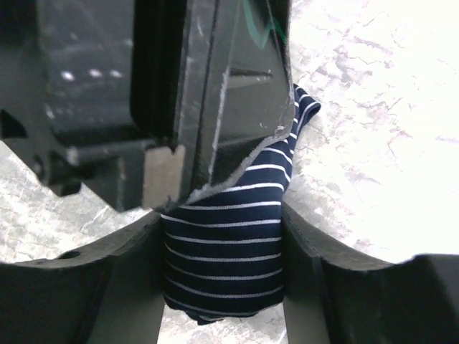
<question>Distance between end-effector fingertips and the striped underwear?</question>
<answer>5.2 cm.</answer>
